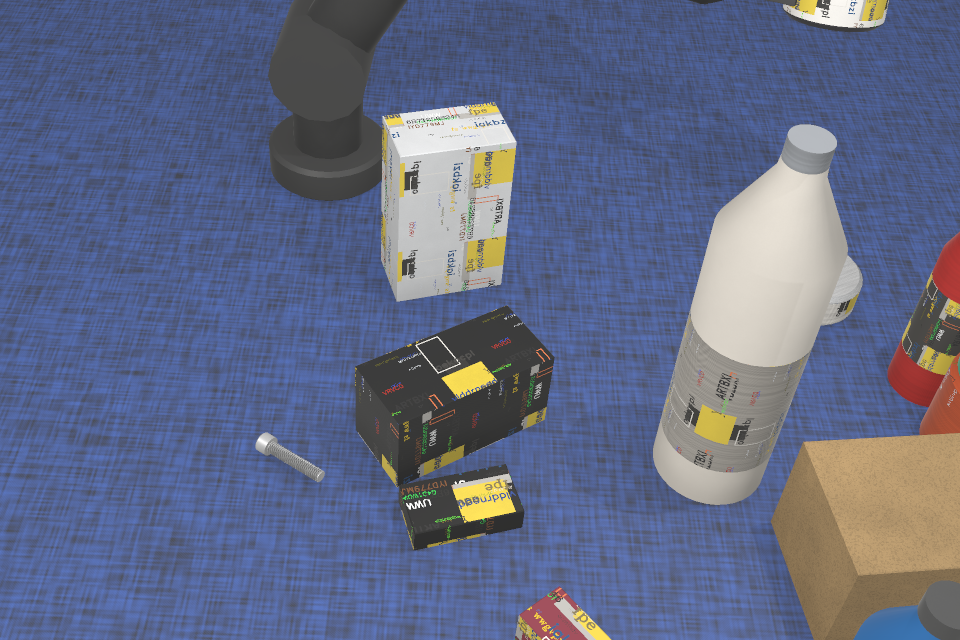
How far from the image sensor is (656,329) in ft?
3.367

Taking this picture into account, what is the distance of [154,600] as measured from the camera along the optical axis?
801 mm

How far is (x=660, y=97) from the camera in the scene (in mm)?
1291

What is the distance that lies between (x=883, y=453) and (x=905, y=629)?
20.1 centimetres

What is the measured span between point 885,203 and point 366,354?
56.5 centimetres

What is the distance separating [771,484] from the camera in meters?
0.910

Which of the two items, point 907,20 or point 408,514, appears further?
point 907,20

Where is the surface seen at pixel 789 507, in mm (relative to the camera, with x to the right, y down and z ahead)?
(226, 137, 847)

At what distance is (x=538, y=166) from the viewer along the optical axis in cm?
118.5

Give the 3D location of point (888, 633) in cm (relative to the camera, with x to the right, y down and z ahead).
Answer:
(22.6, 17.4, 64.3)

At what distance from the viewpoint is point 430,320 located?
1.015m

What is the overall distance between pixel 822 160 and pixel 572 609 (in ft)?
1.080

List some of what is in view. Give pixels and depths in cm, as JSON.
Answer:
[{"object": "bolt", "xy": [287, 456], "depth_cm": 88.4}]

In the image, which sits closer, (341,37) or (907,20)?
(341,37)

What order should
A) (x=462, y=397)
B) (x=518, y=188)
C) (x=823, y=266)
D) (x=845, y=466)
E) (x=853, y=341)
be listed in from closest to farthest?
(x=823, y=266) → (x=845, y=466) → (x=462, y=397) → (x=853, y=341) → (x=518, y=188)

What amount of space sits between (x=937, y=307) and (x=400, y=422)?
0.437 meters

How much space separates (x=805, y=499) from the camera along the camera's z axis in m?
0.818

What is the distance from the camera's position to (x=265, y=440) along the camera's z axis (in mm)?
888
